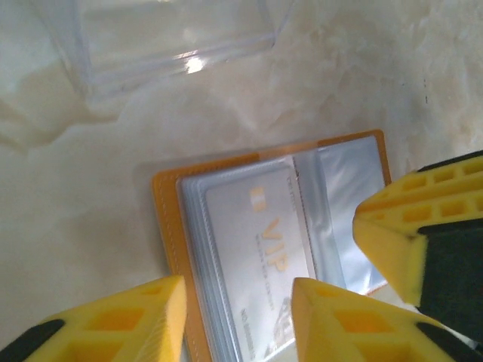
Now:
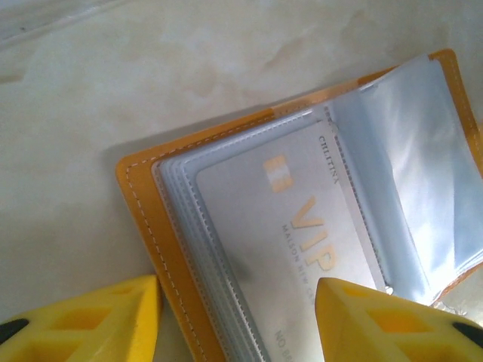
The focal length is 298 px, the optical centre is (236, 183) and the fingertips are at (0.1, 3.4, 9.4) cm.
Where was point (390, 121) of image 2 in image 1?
[335, 174]
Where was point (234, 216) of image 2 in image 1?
[226, 224]
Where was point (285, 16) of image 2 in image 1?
[286, 94]
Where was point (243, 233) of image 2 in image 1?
[230, 238]
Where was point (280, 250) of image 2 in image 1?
[252, 253]
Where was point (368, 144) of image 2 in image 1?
[319, 187]
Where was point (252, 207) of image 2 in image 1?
[238, 220]
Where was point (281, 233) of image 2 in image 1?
[254, 241]
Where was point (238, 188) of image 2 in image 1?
[231, 206]
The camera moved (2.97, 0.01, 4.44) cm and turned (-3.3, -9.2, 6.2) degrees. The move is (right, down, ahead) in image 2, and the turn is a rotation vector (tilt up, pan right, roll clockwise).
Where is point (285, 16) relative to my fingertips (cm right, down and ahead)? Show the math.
Match in image 1: (286, 94)
Lens distortion: small
Corrected for the turn = (286, 94) rotated by (3.3, 9.2, -6.2) degrees = (327, 63)
Parallax in y = 63 − 16 = 47 px
Pixels from centre = 63 − 183 = -120 px
Depth = (focal length × move down − pixels from centre × move ahead) / parallax = (298 × 0.01 − (-120) × 4.44) / 47 = (2.98 − (-532.8)) / 47 = 535.78 / 47 = 11.4 cm
Right of the camera = (x − centre x) × depth / focal length = (285 − 236) × 11.4 / 298 = 1.9 cm
Down from the camera = (y − centre y) × depth / focal length = (16 − 183) × 11.4 / 298 = -6.4 cm
Offset = (right, down, depth) − fingertips = (1.9, -6.4, 11.4) − (0.1, 3.4, 9.4) = (1.8, -9.8, 2.0) cm
Is that point where the fingertips would close? no
